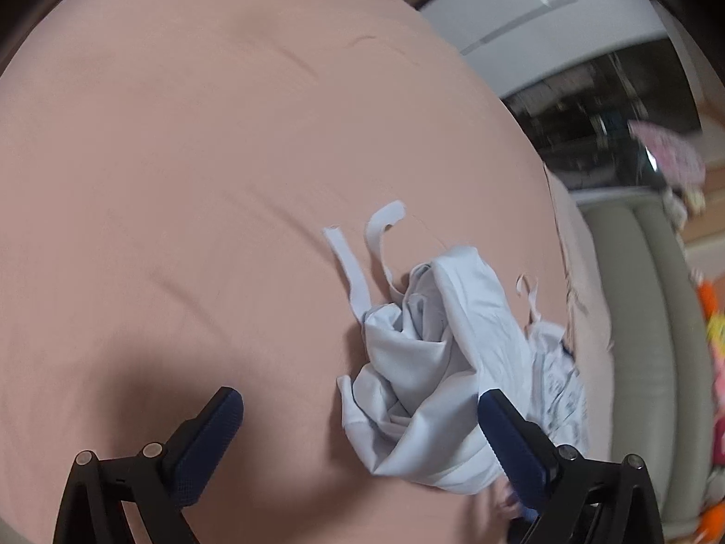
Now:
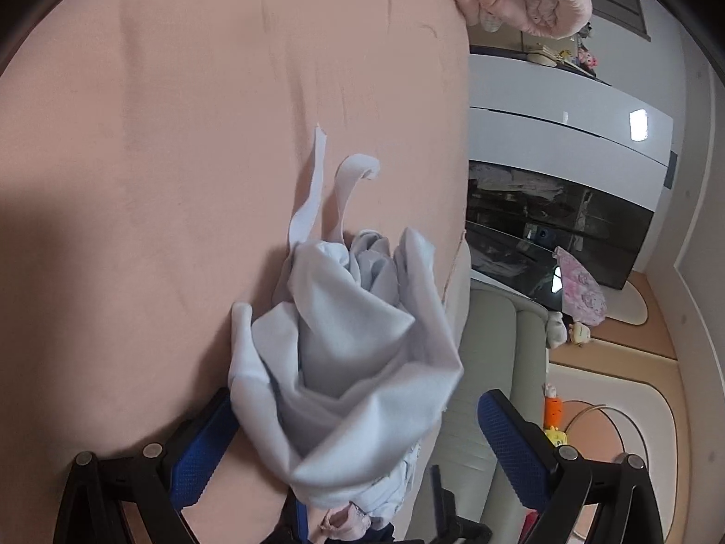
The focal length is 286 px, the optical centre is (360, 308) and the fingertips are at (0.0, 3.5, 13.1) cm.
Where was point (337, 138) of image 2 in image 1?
[347, 220]
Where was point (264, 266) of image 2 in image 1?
[347, 344]
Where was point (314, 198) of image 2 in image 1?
[355, 277]
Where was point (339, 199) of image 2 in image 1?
[379, 260]
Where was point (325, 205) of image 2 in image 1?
[372, 271]
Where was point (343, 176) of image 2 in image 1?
[371, 243]
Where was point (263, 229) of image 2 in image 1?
[332, 326]
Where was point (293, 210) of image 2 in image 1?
[347, 295]
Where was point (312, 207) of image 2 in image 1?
[359, 284]
